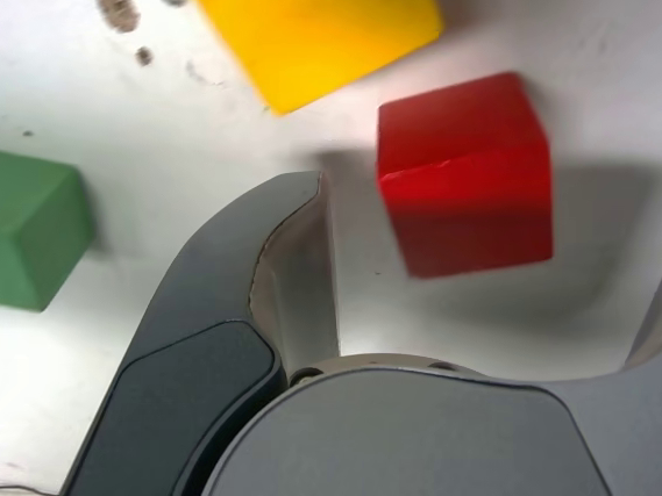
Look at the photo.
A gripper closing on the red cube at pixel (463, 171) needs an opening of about 40 mm.
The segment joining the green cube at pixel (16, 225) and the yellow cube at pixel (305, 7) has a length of 122 mm.
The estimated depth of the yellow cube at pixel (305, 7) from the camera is 86 mm.
